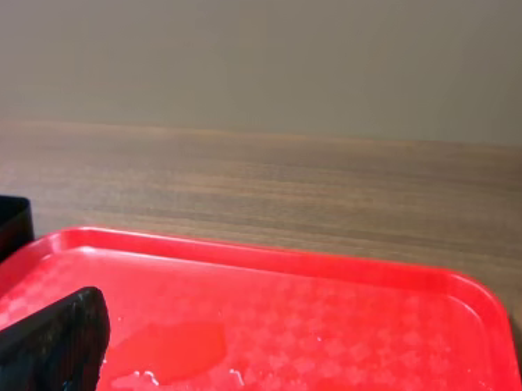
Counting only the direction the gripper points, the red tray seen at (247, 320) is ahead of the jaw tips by 17.7 cm.
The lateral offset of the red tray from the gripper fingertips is 5.8 cm to the left.
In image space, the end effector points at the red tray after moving down.
